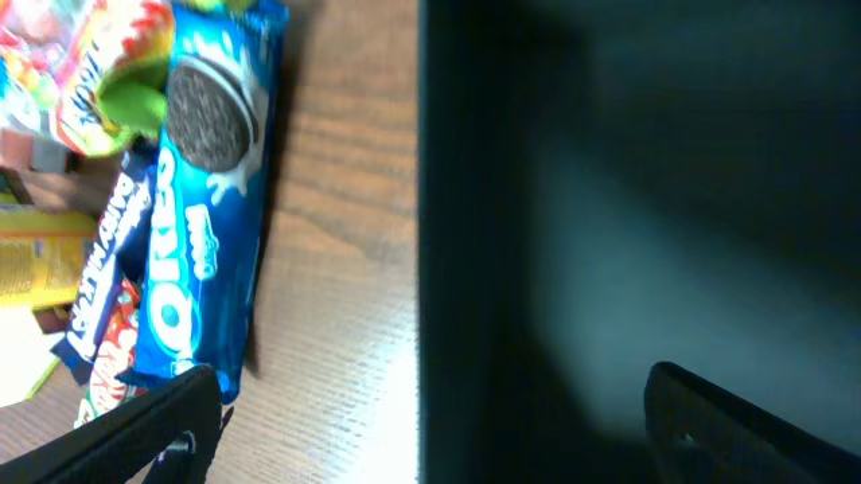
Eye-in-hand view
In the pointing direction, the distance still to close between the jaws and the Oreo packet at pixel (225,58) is 12 centimeters.
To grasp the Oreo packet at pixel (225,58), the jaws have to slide left.
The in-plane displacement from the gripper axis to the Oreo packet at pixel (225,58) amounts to 8 centimeters to the left and 6 centimeters up.
